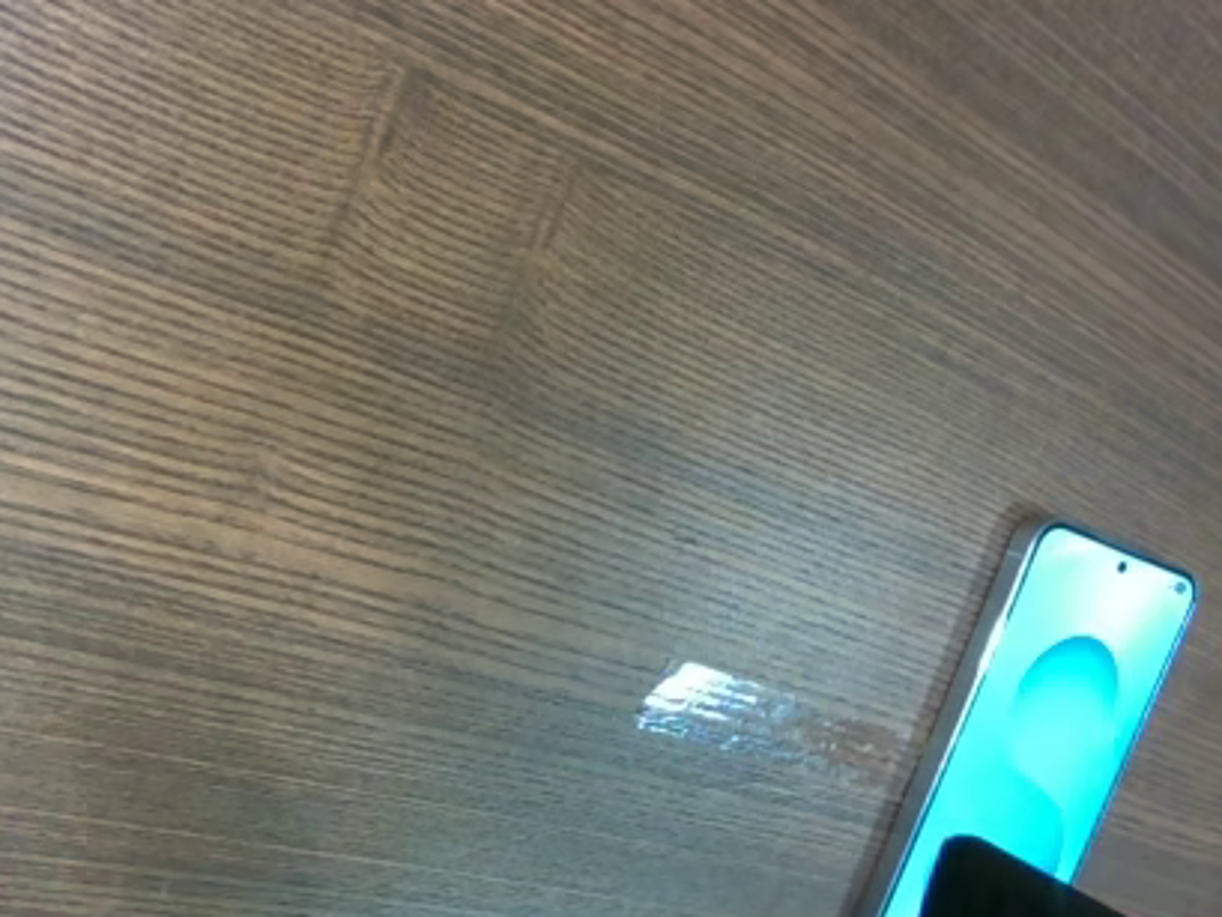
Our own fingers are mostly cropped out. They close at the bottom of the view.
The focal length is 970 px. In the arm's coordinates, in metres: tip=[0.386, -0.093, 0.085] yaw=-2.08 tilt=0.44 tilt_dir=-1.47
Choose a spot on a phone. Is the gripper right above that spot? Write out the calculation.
Phone: pixel (1089, 607)
Spot straight below the gripper: (280, 611)
Gap right in the picture ≈ 0.213 m
Gap up in the picture ≈ -0.016 m
Picture right, in the arm's axes = (cos(yaw), sin(yaw)) = (cos(-2.08), sin(-2.08)) = (-0.487, -0.873)
Picture up, in the arm's axes = (-sin(yaw), cos(yaw)) = (0.873, -0.487)
Move = gap right · picture right + gap up · picture up = 0.213 · (-0.487, -0.873) + (-0.016) · (0.873, -0.487) = (-0.118, -0.178) m
Goal = tip + move = (0.386, -0.093) + (-0.118, -0.178) = (0.268, -0.271) m
Distance to move = √((-0.118)² + (-0.178)²) = 0.214 m
Lined up (within 0.02 m)? 0.214 ≥ 0.02, so no
